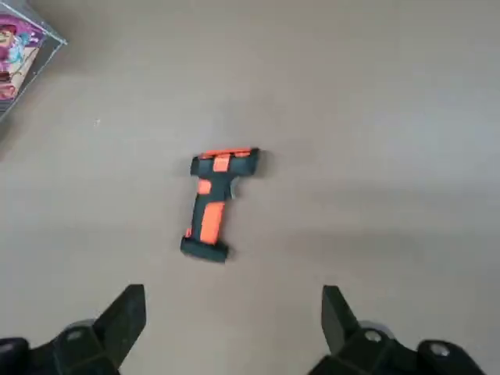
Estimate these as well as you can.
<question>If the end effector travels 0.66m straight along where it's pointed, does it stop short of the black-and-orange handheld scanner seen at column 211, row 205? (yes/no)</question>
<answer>No.</answer>
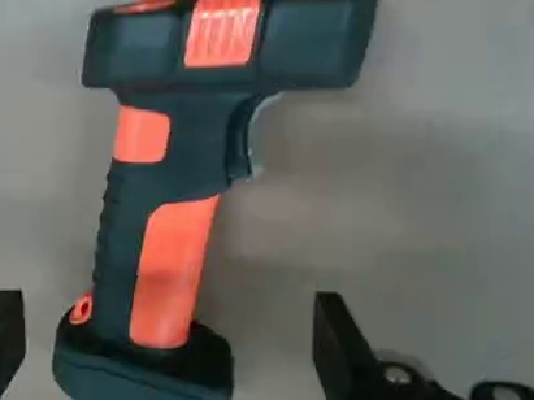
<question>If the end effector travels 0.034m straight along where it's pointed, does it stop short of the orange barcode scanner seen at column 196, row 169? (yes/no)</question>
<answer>No.</answer>
